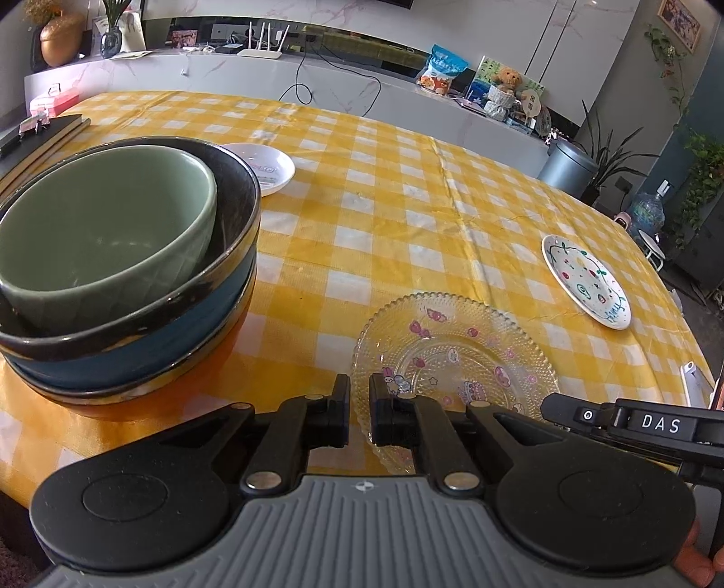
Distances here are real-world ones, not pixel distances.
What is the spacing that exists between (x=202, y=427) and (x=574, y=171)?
5.645 feet

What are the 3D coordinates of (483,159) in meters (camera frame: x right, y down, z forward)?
(0.209, -0.248, 0.523)

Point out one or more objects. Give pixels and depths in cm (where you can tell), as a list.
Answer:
- green bowl [104,234]: 12.4 cm
- glass plate [457,358]
- yellow checked tablecloth [407,216]: 31.6 cm
- stacked bowls [136,358]: 7.6 cm

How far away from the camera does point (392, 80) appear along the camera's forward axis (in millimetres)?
1321

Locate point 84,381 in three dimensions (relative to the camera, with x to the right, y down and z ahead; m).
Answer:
(-0.077, 0.022, 0.068)

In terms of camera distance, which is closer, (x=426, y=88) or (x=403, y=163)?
(x=403, y=163)

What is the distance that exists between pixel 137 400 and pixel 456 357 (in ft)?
0.572

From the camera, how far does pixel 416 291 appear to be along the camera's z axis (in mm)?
248

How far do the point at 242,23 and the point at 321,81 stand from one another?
59.1 cm

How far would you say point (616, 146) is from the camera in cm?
147.9

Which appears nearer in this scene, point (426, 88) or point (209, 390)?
point (209, 390)

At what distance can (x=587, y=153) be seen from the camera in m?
1.552

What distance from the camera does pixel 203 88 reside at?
1210mm

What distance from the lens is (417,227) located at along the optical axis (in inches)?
12.08

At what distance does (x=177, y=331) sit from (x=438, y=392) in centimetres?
14.5

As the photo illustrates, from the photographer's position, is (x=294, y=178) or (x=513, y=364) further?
(x=294, y=178)

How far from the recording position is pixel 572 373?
0.237 meters

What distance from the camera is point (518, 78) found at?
4.297ft
